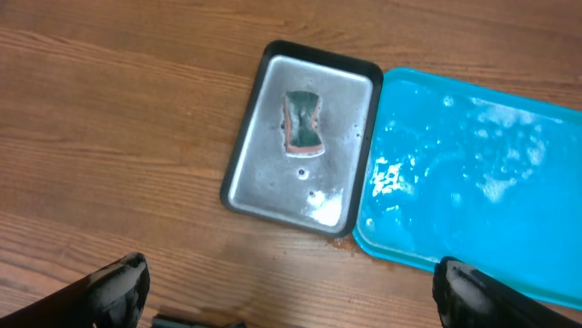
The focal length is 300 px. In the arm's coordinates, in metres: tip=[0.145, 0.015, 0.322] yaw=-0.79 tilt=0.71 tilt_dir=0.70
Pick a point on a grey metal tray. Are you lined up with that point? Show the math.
Grey metal tray: pixel (294, 178)
Where the gripper would land if it went straight down: (275, 248)
Offset right in the picture ≈ 0.026 m
Offset up in the picture ≈ 0.098 m
Picture right, in the arm's axes = (cos(yaw), sin(yaw)) = (cos(-0.79), sin(-0.79)) = (0.704, -0.710)
Picture up, in the arm's axes = (-sin(yaw), cos(yaw)) = (0.710, 0.704)
Move = offset right · picture right + offset up · picture up = 0.026 · (0.704, -0.710) + 0.098 · (0.710, 0.704) = (0.088, 0.051) m
New position = tip + move = (0.145, 0.015) + (0.088, 0.051) = (0.233, 0.066) m
Distance to move = √(0.088² + 0.051²) = 0.102 m
Lined up (within 0.02 m)? 0.102 ≥ 0.02, so no
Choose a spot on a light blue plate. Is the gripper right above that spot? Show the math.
Light blue plate: pixel (471, 196)
Where the gripper would land if it went straight down: (275, 248)
Offset right in the picture ≈ 0.294 m
Offset up in the picture ≈ 0.076 m
Picture right, in the arm's axes = (cos(yaw), sin(yaw)) = (cos(-0.79), sin(-0.79)) = (0.704, -0.710)
Picture up, in the arm's axes = (-sin(yaw), cos(yaw)) = (0.710, 0.704)
Move = offset right · picture right + offset up · picture up = 0.294 · (0.704, -0.710) + 0.076 · (0.710, 0.704) = (0.261, -0.155) m
New position = tip + move = (0.145, 0.015) + (0.261, -0.155) = (0.406, -0.140) m
Distance to move = √(0.261² + (-0.155)²) = 0.304 m
Lined up (within 0.02 m)? 0.304 ≥ 0.02, so no
